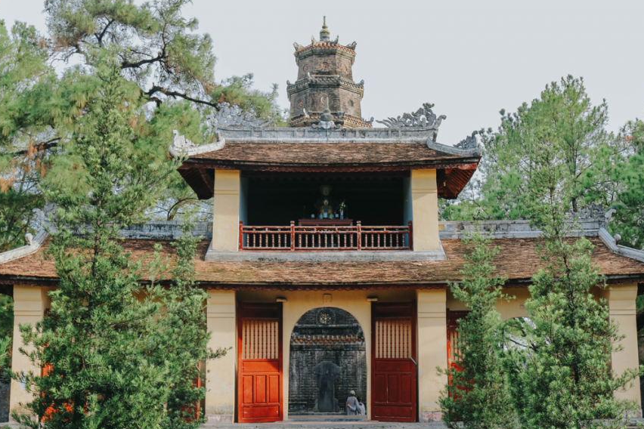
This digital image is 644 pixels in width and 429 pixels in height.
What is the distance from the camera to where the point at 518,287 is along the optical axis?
1308cm

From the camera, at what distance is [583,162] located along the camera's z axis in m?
22.4

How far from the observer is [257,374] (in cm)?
1324

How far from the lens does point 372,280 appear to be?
41.8 ft

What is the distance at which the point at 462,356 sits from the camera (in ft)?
34.2

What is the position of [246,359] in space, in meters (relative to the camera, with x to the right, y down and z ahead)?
(-1.40, 2.71, 13.27)

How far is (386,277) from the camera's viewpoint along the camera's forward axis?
42.2 ft

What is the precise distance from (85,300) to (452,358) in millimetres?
7598

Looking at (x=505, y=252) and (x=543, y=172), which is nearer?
(x=543, y=172)

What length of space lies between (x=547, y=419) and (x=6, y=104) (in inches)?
532

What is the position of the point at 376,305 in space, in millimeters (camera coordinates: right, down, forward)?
(1057, 1756, 13697)

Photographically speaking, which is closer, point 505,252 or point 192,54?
point 505,252

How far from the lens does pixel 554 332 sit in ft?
25.8

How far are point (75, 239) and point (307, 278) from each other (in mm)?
5545

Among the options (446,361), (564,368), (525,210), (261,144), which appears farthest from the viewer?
(525,210)

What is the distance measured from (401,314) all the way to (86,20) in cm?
1334

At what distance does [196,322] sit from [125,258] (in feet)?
6.76

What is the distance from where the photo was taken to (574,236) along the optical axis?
14.2 meters

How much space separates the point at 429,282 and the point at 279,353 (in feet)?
10.4

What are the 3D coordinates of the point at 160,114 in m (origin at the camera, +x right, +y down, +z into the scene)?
(-4.16, -2.58, 18.55)

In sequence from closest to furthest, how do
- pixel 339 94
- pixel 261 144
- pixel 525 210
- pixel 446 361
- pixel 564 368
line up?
pixel 564 368 < pixel 446 361 < pixel 261 144 < pixel 525 210 < pixel 339 94

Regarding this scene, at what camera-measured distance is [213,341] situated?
12739mm

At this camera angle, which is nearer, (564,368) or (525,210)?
(564,368)
